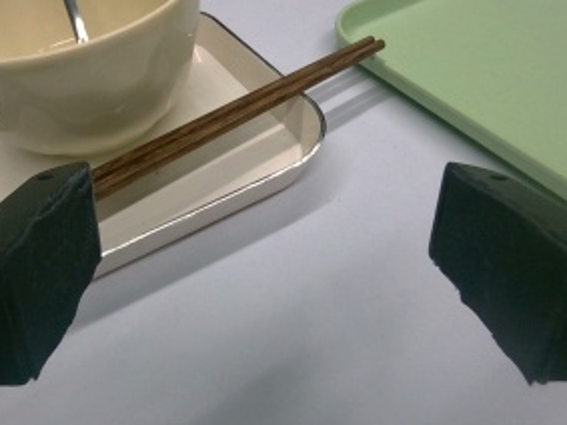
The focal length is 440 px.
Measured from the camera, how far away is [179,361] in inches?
5.39

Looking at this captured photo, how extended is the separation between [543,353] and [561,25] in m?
0.250

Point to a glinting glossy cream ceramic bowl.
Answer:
[49, 51]

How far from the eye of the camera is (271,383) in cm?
13.3

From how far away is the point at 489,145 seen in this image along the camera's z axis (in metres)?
0.191

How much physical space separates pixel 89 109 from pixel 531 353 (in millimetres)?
149

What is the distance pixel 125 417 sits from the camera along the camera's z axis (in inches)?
4.95

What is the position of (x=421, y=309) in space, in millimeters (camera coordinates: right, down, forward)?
(45, 32, 150)

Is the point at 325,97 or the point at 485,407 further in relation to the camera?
the point at 325,97

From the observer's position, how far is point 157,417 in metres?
0.126

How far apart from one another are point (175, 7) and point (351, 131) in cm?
9.6

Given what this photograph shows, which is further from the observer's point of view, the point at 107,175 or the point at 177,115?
the point at 177,115

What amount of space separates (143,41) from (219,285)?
9.0cm

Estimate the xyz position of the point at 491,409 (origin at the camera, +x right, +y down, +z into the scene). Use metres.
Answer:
(0.059, 0.056, 0.130)

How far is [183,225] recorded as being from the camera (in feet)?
0.522

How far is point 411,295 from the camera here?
0.501ft

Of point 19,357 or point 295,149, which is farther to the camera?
point 295,149

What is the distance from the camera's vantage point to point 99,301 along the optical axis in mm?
150
